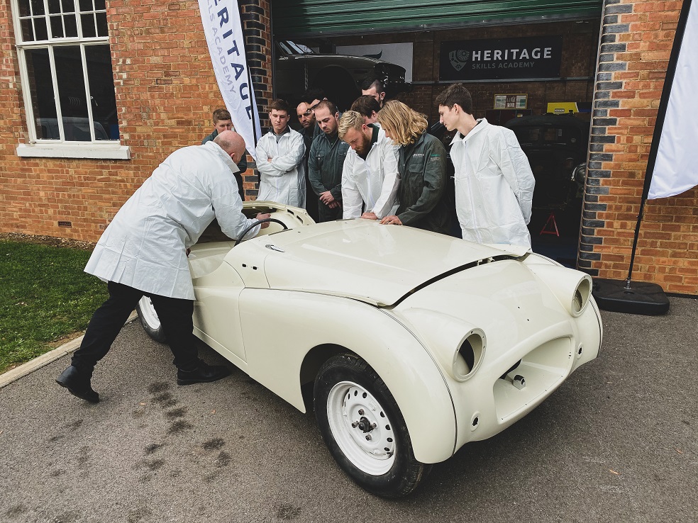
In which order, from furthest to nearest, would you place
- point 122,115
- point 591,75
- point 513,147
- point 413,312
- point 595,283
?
point 591,75 > point 122,115 > point 595,283 > point 513,147 > point 413,312

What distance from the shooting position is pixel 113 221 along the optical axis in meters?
3.57

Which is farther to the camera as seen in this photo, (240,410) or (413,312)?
(240,410)

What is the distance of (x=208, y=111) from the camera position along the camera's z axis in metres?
6.81

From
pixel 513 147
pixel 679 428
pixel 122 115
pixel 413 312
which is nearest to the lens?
pixel 413 312

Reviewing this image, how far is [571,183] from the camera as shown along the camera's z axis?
7.64m

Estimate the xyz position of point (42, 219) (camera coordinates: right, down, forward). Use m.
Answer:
(-4.73, -0.65, 8.20)

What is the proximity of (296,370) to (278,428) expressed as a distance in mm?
568

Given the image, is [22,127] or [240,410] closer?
[240,410]

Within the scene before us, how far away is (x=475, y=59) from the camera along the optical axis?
1473cm

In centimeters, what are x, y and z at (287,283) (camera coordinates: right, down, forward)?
(-34, 12, 297)

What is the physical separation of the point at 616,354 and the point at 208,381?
299 centimetres

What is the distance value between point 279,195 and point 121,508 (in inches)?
145

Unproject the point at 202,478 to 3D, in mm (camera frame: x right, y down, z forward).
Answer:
(-752, 1116, 2723)

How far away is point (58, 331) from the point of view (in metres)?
4.70

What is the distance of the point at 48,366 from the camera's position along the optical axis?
406cm

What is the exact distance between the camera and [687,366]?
376cm

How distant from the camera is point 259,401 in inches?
136

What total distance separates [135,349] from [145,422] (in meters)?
1.19

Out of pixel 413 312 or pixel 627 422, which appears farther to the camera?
pixel 627 422

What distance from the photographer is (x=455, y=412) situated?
2.19 m

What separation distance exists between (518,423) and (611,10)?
3880mm

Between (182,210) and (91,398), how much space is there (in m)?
1.38
